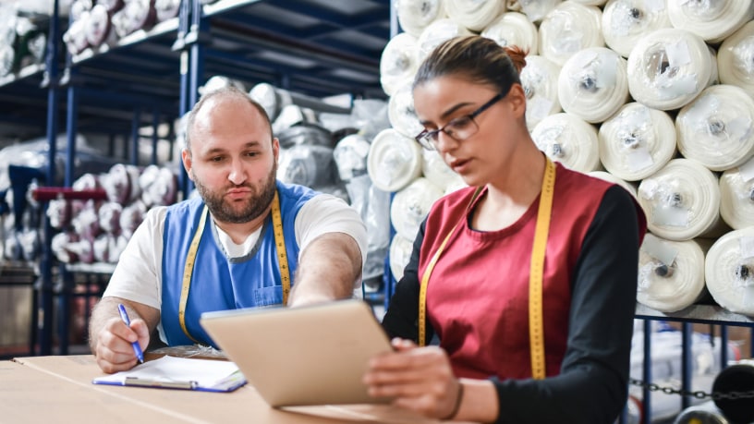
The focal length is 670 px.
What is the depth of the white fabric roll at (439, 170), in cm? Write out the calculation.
Edges: (422, 149), (453, 182)
Actual size ≈ 19.1 cm
Size in pixels = √((453 − 422)² + (182 − 149)²) = 45 px
Depth = focal length × actual size ÷ size in pixels = 670 × 19.1 ÷ 45 = 284.4 cm
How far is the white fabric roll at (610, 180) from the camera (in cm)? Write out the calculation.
Edges: (590, 171), (637, 194)
Actual size ≈ 17.3 cm
Size in pixels = √((637 − 590)² + (194 − 171)²) = 52 px
Depth = focal length × actual size ÷ size in pixels = 670 × 17.3 ÷ 52 = 222.9 cm
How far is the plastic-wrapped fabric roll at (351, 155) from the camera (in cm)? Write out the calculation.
Edges: (348, 135), (348, 181)
Actual size ≈ 24.3 cm
Size in pixels = 181 − 135 = 46 px
Depth = focal length × actual size ÷ size in pixels = 670 × 24.3 ÷ 46 = 353.9 cm
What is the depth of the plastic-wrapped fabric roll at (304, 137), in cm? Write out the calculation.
Edges: (276, 135), (332, 134)
Actual size ≈ 30.6 cm
Size in pixels = √((332 − 276)² + (135 − 134)²) = 56 px
Depth = focal length × actual size ÷ size in pixels = 670 × 30.6 ÷ 56 = 366.1 cm
